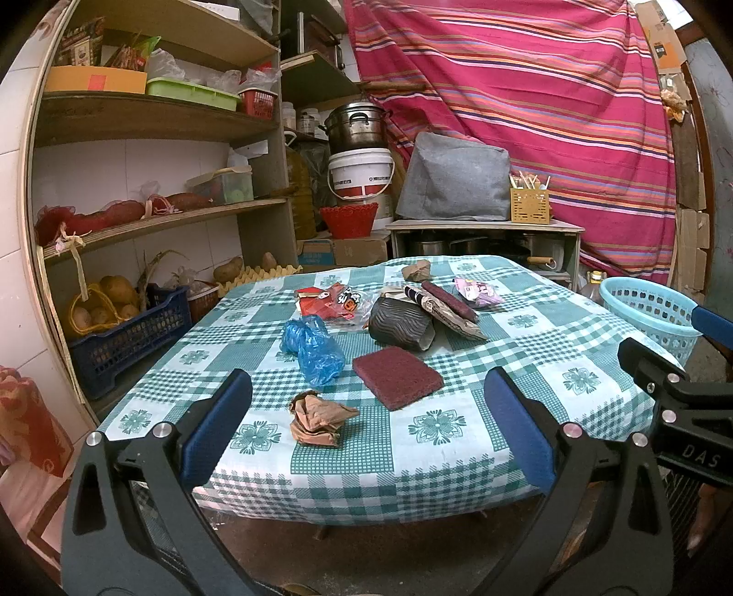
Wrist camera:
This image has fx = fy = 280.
1. Which is farther away in this picture, point <392, 155> or the point seen at <401, 323>? Reply in plain English.
Point <392, 155> is the more distant one.
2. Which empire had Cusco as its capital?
The Inca Empire
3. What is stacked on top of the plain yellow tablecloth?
The tablecloth isn't plain yellow; it's patterned green and white.
4. From this vantage point, how far off is the crumpled brown paper seen at <319, 417> in centimetres? Reply in plain English.
Roughly 22 cm from the viewpoint.
5. What margin of depth does the brown paper ball seen at <417, 269> have over the pink wrapper seen at <477, 291> in centimetres? Reply in plain English.
Depth difference is 16 cm.
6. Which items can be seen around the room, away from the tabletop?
Shelves, a striped hanging cloth, a white bucket, a metal pot, baskets, cardboard boxes
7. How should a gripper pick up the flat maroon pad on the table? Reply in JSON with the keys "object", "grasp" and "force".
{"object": "maroon pad", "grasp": "pinch one edge between the fingers", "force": "gentle to moderate"}
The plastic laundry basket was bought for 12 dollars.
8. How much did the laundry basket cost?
12 dollars
